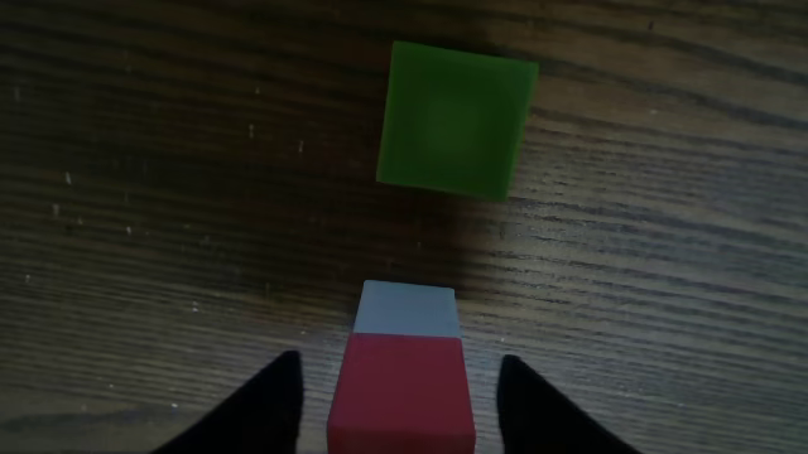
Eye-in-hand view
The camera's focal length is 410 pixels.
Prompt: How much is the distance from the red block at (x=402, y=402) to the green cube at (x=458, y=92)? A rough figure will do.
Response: Just about 6 cm.

